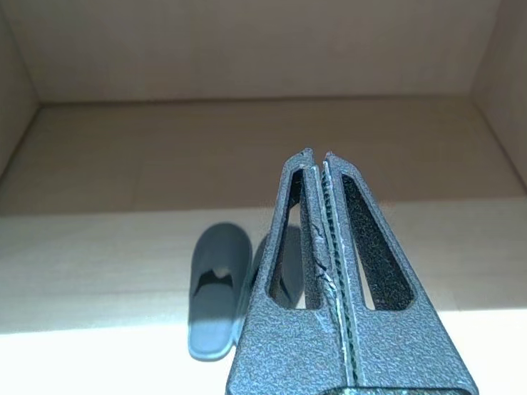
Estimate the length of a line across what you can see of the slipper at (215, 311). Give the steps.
Physical span ≈ 25.4 cm
Edges: (211, 360), (224, 223)
Span in the image = sqrt((224 - 211)^2 + (360 - 223)^2) = 138 px
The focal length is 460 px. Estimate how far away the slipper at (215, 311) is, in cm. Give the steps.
Distance = focal length * physical span / span in the image = 460 * 25.4 / 138 = 84.7 cm
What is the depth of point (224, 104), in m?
1.21
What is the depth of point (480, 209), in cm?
96.4
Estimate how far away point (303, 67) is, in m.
1.17
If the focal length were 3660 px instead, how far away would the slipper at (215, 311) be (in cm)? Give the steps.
Distance = focal length * physical span / span in the image = 3660 * 25.4 / 138 = 673.7 cm
